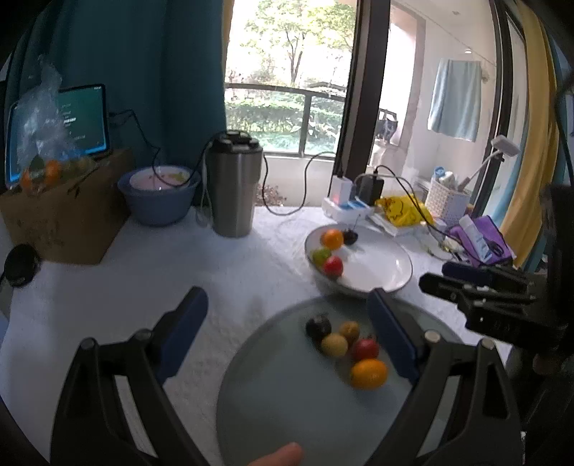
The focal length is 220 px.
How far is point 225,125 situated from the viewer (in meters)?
0.35

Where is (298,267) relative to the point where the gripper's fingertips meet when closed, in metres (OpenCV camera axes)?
(0.021, 0.020, 0.200)

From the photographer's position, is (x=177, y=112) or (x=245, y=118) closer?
(x=177, y=112)

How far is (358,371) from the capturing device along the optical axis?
167 mm

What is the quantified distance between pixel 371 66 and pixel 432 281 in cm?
54.1

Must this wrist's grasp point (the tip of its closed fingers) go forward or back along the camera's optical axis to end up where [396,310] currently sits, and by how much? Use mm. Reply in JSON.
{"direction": "back", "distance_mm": 45}

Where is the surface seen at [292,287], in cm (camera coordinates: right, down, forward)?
(1.0, 7.6, 29.4)

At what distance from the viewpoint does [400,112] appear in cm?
177.8

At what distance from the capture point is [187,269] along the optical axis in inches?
11.45

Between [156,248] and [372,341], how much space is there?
1.101ft

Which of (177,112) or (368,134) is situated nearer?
(177,112)

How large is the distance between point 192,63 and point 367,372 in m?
0.48

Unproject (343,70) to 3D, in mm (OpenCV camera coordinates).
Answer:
(567, -1556, 1659)

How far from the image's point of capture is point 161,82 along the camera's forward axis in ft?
1.03

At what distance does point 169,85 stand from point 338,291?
46.0 cm

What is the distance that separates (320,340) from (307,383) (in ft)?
0.17

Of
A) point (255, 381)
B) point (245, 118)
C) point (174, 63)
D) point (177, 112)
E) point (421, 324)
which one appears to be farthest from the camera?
point (245, 118)

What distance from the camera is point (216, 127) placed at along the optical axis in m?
0.34

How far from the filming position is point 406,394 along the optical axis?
0.16 metres

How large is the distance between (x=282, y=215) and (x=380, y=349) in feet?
1.07

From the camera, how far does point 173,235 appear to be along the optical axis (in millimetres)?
350

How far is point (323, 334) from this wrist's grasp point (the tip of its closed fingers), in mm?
116

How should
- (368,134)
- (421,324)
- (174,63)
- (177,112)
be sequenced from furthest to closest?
(368,134) → (177,112) → (174,63) → (421,324)

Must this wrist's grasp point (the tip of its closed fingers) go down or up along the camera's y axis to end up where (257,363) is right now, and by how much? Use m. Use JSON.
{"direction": "down", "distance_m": 0.097}

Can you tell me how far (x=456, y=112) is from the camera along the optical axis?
3.597 feet

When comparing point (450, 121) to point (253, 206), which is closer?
point (253, 206)

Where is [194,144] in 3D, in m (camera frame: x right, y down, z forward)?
(-0.174, -0.166, 0.374)
